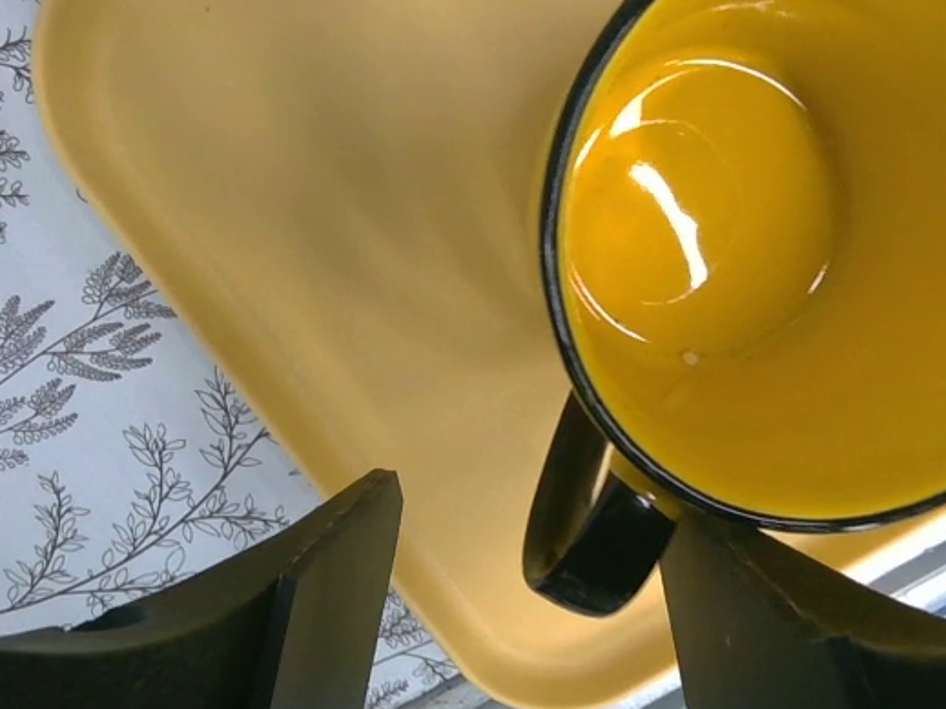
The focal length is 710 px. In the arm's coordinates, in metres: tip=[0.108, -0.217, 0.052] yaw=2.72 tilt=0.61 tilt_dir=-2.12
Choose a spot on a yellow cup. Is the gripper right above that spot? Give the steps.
Yellow cup: at (832, 212)
Where the gripper would land: (524, 489)
Offset right in the picture ≈ 0.069 m
Offset up in the picture ≈ 0.056 m
Picture right, in the arm's axes = (cos(yaw), sin(yaw)) = (cos(2.72), sin(2.72)) = (-0.912, 0.409)
Picture up, in the arm's axes = (-sin(yaw), cos(yaw)) = (-0.409, -0.912)
Move = offset right × picture right + offset up × picture up = 0.069 × (-0.912, 0.409) + 0.056 × (-0.409, -0.912) = (-0.086, -0.023) m
New position = tip + move = (0.108, -0.217) + (-0.086, -0.023) = (0.022, -0.240) m
Length of the move = √((-0.086)² + (-0.023)²) = 0.089 m
Lined up (within 0.02 m)? 0.089 ≥ 0.02, so no
